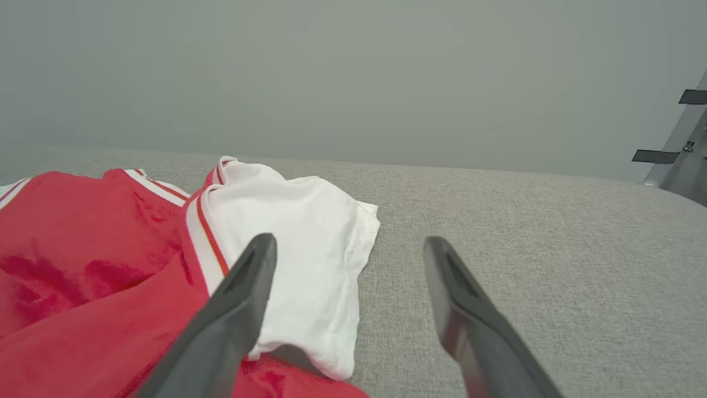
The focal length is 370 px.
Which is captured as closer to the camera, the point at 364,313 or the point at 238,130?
the point at 364,313

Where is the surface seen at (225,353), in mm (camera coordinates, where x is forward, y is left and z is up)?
(70, 25, -30)

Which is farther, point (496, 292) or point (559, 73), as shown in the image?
point (559, 73)

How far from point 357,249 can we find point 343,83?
364mm

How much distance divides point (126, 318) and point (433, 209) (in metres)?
0.21

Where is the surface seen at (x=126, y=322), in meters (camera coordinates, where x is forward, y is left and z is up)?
(0.138, 0.089, -0.048)

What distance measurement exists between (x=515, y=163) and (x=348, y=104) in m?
0.27

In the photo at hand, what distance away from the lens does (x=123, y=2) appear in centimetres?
48.4

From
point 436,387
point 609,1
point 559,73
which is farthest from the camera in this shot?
point 559,73

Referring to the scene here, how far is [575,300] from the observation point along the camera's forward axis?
212mm

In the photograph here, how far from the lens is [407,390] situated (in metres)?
0.16

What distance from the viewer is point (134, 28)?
50.3cm

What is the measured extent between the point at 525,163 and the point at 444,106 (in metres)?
0.16

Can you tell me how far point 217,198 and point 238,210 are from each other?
0.051ft

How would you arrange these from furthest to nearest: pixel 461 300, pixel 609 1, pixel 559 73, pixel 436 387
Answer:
pixel 559 73 → pixel 609 1 → pixel 436 387 → pixel 461 300

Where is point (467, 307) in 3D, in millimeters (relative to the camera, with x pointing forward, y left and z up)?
(80, -25, -23)

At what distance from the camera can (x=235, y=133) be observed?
584 millimetres

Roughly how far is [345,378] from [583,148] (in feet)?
1.81

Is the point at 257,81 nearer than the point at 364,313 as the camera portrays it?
No

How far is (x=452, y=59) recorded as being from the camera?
1.647ft

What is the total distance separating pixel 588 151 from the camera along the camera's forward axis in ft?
1.85

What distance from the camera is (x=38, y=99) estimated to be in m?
0.58

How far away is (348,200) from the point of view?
0.24 metres
